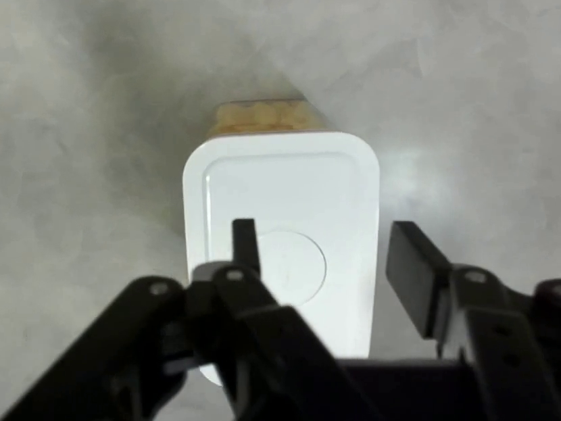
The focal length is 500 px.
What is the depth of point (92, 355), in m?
0.094
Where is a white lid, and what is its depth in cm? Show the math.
Pixel: (293, 180)
Edge pixels: (186, 244), (376, 244)
Size in the image = 376 − 186 = 190 px
True size ≈ 10.7 cm
Depth = focal length × true size ÷ size in the image = 500 × 10.7 ÷ 190 = 28.2 cm
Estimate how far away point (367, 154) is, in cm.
25.7
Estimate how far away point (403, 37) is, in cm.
39.1
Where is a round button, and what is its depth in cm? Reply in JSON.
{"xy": [290, 254], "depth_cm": 28.3}
